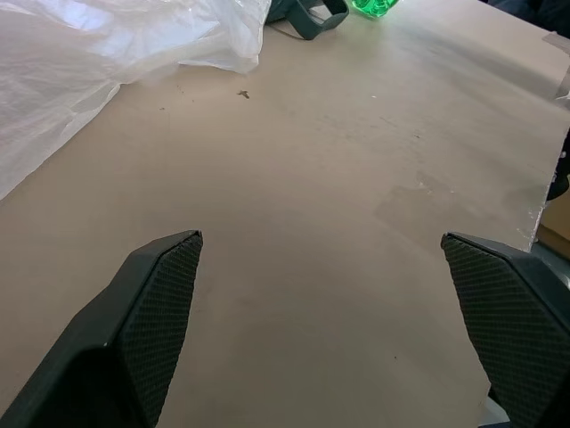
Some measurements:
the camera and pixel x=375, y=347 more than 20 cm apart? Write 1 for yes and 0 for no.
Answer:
0
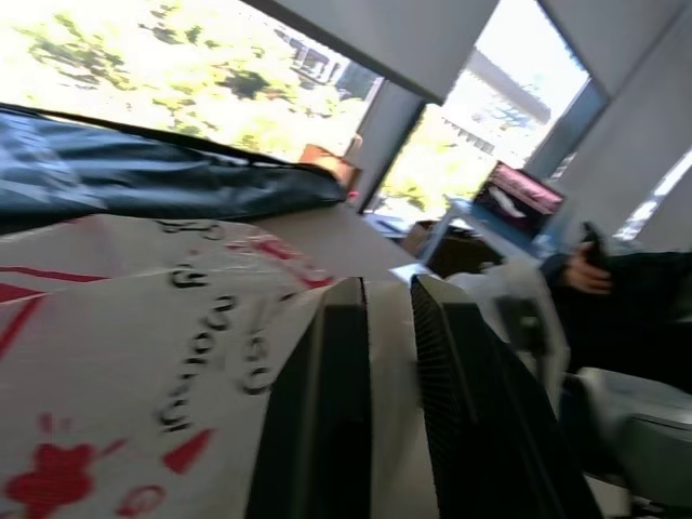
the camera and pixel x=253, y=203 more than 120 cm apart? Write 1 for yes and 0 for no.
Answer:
0
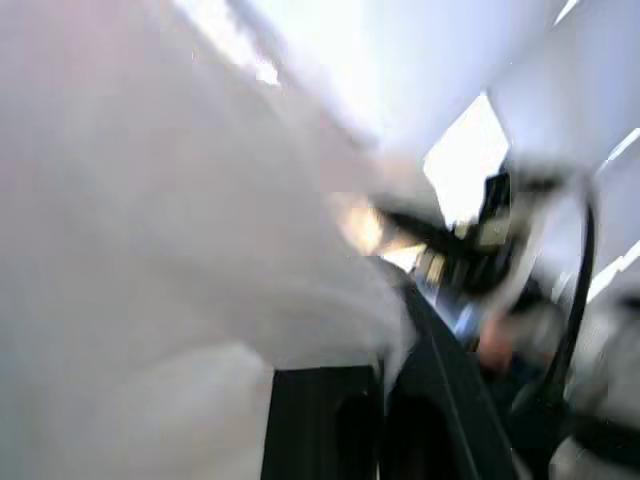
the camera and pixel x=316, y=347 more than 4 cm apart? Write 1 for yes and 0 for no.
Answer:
1
